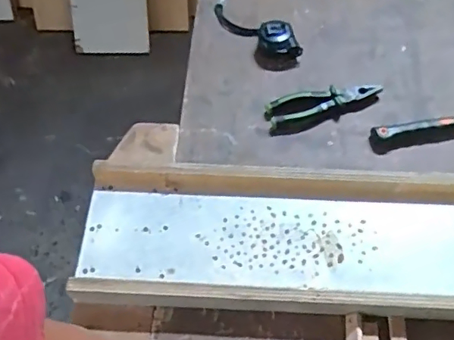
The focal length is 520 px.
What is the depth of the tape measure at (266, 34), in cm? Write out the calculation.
Edges: (218, 22), (301, 46)
Real size parallel to the image plane: about 14.1 cm
Size in pixels = sqrt((301 - 218)^2 + (46 - 22)^2) = 86 px
Distance = focal length * real size / size in pixels = 520 * 14.1 / 86 = 85.3 cm
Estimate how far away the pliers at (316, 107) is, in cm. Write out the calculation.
Edges: (264, 117), (382, 86)
Real size parallel to the image plane: about 18.4 cm
Size in pixels = sqrt((382 - 264)^2 + (117 - 86)^2) = 122 px
Distance = focal length * real size / size in pixels = 520 * 18.4 / 122 = 78.4 cm
